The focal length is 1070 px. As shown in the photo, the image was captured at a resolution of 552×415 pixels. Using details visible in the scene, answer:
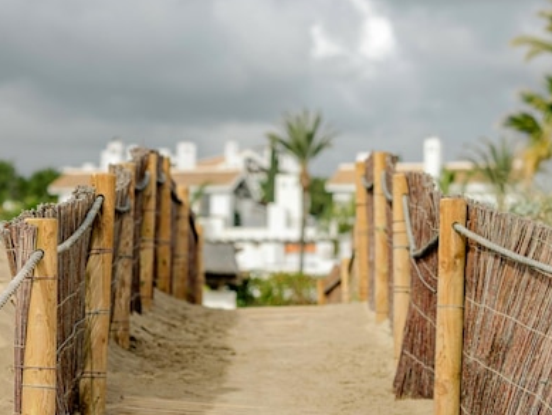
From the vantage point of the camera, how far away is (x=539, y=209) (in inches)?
478

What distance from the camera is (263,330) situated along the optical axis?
1087 centimetres

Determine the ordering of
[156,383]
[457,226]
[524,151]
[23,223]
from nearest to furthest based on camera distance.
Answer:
[23,223]
[457,226]
[156,383]
[524,151]

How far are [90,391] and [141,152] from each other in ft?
13.8

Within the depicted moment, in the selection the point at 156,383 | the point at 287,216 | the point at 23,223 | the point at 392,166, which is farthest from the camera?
the point at 287,216

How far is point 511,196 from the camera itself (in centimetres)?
1577

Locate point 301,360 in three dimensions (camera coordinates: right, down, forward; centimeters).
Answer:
(22, 131, 913)

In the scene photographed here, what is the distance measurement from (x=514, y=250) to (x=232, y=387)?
2813mm

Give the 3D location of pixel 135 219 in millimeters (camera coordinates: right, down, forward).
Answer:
(-1228, 106, 9342)

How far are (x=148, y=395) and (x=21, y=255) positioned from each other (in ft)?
8.54

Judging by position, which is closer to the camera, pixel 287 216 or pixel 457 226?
pixel 457 226

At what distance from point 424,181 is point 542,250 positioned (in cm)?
199

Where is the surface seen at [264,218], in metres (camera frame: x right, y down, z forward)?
(-0.56, 0.53, 52.64)

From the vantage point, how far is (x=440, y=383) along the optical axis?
6050 mm

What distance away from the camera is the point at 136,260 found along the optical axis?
9756mm

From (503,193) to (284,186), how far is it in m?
33.0

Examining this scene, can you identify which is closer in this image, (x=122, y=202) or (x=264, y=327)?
(x=122, y=202)

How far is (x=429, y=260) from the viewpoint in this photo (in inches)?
265

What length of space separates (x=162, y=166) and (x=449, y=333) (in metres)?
5.76

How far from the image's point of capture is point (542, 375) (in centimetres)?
541

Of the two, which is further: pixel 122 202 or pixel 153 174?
pixel 153 174

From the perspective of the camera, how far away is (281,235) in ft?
144

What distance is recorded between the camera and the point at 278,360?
918cm
